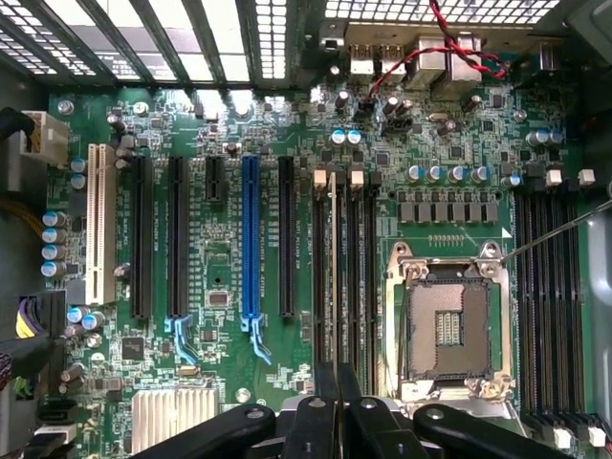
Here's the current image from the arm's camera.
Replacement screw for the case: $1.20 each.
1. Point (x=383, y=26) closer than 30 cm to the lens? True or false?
True.
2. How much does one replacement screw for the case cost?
One replacement screw costs $1.20.
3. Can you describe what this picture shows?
It shows the inside of a computer case from above, with a green circuit board full of slots and components and a black gripper reaching in from the bottom edge.
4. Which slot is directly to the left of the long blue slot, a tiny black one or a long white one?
A tiny black slot is directly to the left of the long blue slot.
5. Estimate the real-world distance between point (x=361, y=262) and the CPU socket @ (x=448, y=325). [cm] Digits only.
6.4
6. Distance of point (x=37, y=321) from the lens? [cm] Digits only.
17.6
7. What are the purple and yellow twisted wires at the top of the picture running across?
The twisted wires at the top are red and black, not purple and yellow, and they run across the metal ports at the back of the board.
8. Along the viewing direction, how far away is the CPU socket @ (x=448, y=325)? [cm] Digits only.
22.3
